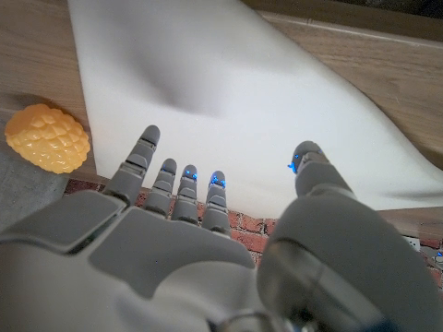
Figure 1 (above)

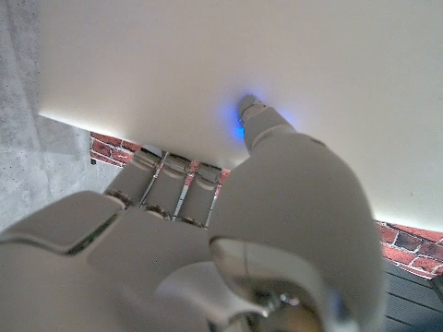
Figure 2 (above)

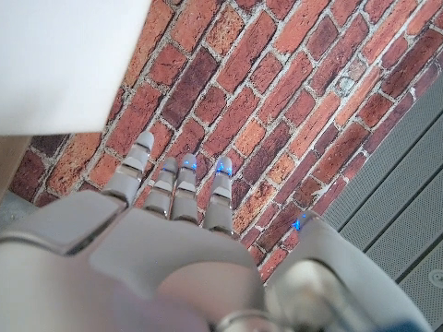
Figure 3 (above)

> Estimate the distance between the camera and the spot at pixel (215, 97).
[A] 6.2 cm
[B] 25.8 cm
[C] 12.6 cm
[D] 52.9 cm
D
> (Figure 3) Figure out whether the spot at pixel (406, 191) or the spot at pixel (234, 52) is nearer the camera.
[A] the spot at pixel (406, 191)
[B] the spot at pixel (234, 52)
B
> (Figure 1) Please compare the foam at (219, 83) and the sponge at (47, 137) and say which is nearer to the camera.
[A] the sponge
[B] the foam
B
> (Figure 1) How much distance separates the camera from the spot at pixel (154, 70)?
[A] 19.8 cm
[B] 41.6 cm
A
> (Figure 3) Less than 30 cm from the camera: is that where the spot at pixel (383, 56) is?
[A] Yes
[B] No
B
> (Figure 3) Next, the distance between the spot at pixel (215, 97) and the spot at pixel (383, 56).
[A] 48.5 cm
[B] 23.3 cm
A
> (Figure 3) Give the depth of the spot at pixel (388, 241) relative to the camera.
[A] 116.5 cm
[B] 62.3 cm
A
